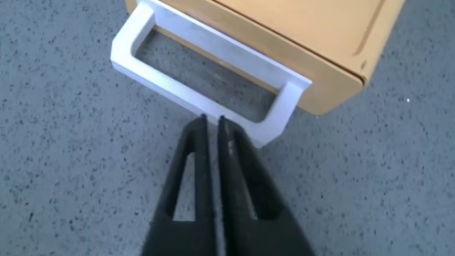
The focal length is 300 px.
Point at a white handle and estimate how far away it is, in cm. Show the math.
Position in the image: (151, 14)
Endpoints: (123, 26), (289, 116)
Size in the image = sqrt((289 - 123)^2 + (116 - 26)^2) = 189 px
Actual size: about 14.5 cm
Distance from the camera = focal length * actual size / size in the image = 300 * 14.5 / 189 = 23.0 cm
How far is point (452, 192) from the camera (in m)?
0.25
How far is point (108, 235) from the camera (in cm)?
23.4
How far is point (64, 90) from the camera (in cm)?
26.2
